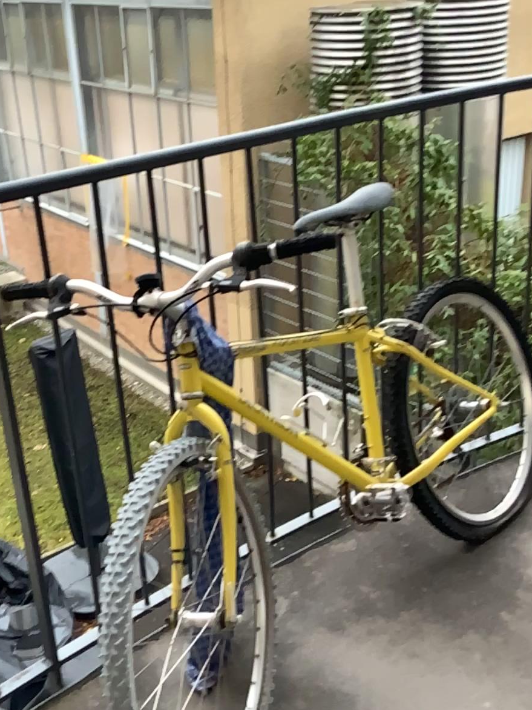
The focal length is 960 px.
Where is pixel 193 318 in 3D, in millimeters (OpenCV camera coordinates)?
(-130, -65, 1720)

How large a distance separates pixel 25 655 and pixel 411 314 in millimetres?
1165

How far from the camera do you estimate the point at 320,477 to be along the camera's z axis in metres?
2.30

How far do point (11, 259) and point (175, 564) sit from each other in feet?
2.07

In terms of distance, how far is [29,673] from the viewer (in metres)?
1.86

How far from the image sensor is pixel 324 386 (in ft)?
7.43

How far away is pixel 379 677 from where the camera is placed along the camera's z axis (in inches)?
75.7

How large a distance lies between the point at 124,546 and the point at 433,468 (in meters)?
0.92

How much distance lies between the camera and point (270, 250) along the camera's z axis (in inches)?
62.4

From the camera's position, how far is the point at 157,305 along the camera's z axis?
167 cm

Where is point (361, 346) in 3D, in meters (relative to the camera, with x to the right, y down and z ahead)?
(0.21, -0.02, 2.11)

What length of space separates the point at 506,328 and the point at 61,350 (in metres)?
1.26

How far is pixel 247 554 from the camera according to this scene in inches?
73.9

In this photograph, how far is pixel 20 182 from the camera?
62.5 inches

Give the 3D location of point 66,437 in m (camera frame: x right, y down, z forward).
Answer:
(-0.37, 0.15, 1.75)

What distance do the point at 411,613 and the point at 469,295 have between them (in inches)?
32.0

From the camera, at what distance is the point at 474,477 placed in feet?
8.21
